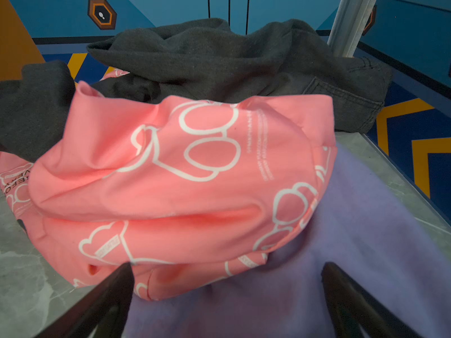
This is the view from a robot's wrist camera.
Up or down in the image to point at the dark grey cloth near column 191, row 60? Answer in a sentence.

As shown by the wrist cam, the gripper reaches the dark grey cloth near column 191, row 60 in aim by moving up.

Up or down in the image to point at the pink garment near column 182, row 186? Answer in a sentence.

As shown by the wrist cam, the gripper reaches the pink garment near column 182, row 186 in aim by moving up.

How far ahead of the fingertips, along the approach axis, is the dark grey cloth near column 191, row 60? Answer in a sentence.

Counting only the direction the gripper points, the dark grey cloth near column 191, row 60 is ahead of the jaw tips by 108 millimeters.

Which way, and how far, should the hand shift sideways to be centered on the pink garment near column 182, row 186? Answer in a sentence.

In the left-right direction, the pink garment near column 182, row 186 is displaced from the claw by 19 millimeters left.

